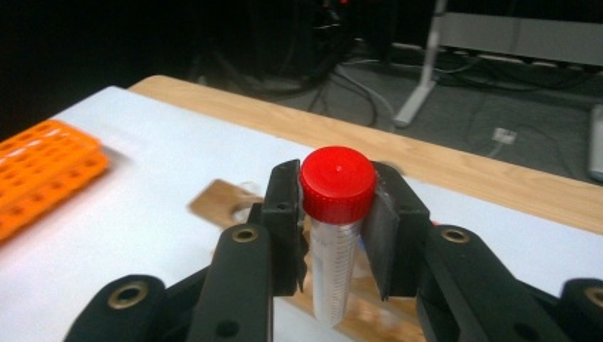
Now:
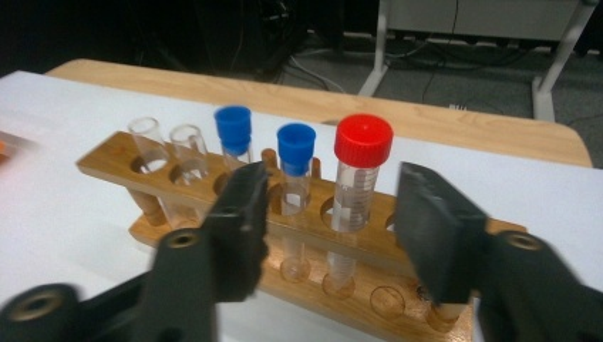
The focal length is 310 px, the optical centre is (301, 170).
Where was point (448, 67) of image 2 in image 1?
[500, 87]
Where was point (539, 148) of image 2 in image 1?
[583, 213]
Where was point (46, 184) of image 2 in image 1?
[140, 199]
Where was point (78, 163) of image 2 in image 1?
[189, 205]
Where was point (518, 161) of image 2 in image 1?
[559, 227]
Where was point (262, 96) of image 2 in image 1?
[319, 129]
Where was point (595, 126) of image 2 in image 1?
out of view
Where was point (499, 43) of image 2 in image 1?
[560, 64]
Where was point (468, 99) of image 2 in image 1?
[518, 122]
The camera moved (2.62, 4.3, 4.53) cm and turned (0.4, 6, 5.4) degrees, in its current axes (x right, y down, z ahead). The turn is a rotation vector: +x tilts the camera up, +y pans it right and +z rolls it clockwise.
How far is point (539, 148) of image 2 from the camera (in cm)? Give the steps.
Same point in image 1: (583, 213)
Lens distortion: small
Without the rotation = (583, 213) rotated by (-0.4, -6, -5.4) degrees = (531, 188)
Disparity in y = 188 − 148 = 40 px
Pixels from centre = 188 − 170 = 18 px
Depth = (focal length × move down − pixels from centre × move ahead) / disparity = (310 × 4.3 − 18 × 4.53) / 40 = (1333 − 81.54) / 40 = 1251.46 / 40 = 31.3 cm
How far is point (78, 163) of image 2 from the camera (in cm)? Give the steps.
Same point in image 1: (189, 205)
Lens distortion: small
Without the rotation = (189, 205) rotated by (-0.4, -6, -5.4) degrees = (155, 221)
Disparity in x = 155 − 78 = 77 px
Pixels from centre = 155 − 301 = -146 px
Depth = (focal length × move right − pixels from centre × move ahead) / disparity = (310 × 2.62 − (-146) × 4.53) / 77 = (812.2 − (-661.38)) / 77 = 1473.58 / 77 = 19.1 cm
